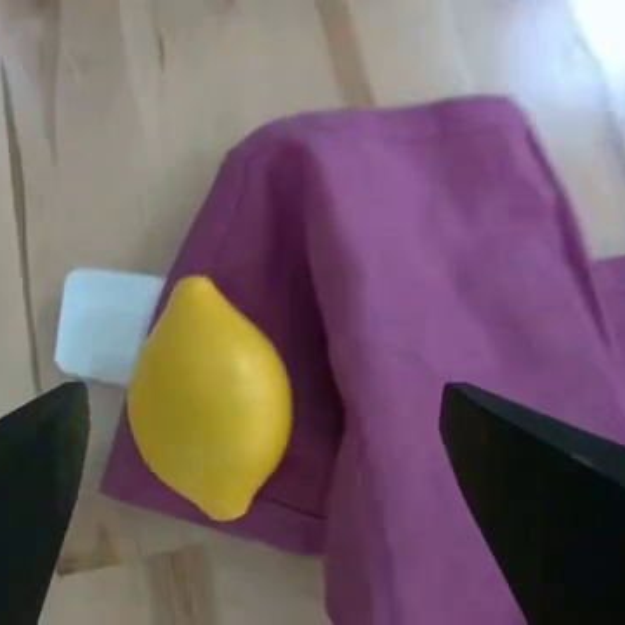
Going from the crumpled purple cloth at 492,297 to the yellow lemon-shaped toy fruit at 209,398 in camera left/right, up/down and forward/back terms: 9.0 cm left, 2.6 cm down and 4.5 cm back.
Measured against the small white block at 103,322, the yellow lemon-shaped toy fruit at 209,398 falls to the right in the image.
